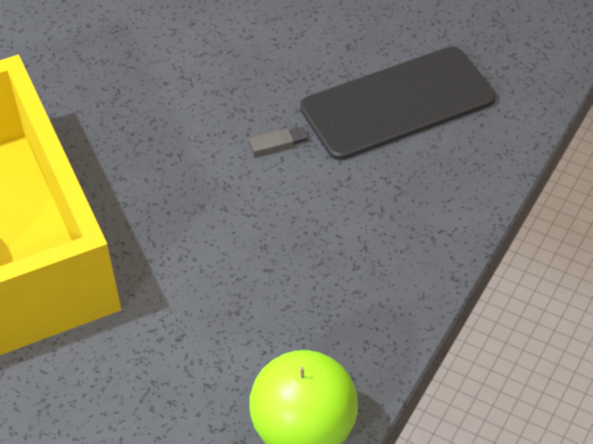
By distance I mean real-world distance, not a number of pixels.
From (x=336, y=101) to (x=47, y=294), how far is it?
29.2 cm

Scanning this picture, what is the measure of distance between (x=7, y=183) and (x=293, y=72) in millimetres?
246

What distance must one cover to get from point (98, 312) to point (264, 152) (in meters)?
0.19

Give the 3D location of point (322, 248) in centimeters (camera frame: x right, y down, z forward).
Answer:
(1.9, 1.9, 98.8)

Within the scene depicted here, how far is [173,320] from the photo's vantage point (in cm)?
95.1

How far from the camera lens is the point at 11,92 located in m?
1.02

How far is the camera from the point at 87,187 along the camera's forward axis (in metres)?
1.03

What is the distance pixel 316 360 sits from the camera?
85.6cm

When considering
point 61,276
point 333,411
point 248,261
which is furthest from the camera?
point 248,261

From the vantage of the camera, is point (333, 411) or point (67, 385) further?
point (67, 385)

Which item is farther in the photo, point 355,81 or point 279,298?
point 355,81

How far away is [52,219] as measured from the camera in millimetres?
1009

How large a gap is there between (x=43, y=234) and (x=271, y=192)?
17.2 cm

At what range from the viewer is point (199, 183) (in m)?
1.03

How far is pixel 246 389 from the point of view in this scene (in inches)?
35.98

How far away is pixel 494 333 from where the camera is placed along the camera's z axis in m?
2.00

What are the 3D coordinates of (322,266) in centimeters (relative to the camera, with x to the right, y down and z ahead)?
(1.8, 3.2, 97.8)
